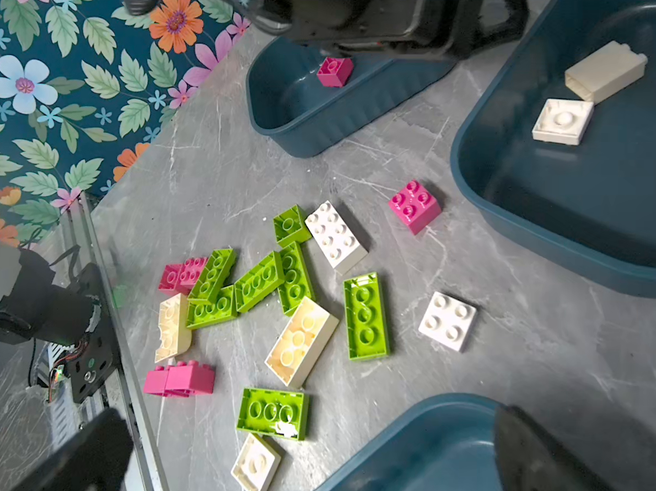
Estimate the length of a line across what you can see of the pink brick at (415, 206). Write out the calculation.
True size: about 3.5 cm
Edge pixels: (401, 190), (429, 222)
Size in the image = sqrt((429 - 401)^2 + (222 - 190)^2) = 43 px
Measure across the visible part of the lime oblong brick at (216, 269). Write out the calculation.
True size: about 6.5 cm
Edge pixels: (199, 303), (227, 249)
Size in the image = sqrt((227 - 199)^2 + (303 - 249)^2) = 61 px
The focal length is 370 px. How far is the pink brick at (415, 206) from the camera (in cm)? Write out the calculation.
Depth = focal length * true size / size in the image = 370 * 3.5 / 43 = 30.1 cm
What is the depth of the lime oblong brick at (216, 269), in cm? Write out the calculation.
Depth = focal length * true size / size in the image = 370 * 6.5 / 61 = 39.4 cm
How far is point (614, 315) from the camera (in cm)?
22.9
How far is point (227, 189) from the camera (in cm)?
49.8
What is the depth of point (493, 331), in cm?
25.9
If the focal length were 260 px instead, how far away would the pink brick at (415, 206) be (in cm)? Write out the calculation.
Depth = focal length * true size / size in the image = 260 * 3.5 / 43 = 21.2 cm
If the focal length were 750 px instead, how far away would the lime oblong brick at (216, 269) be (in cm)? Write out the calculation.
Depth = focal length * true size / size in the image = 750 * 6.5 / 61 = 79.9 cm
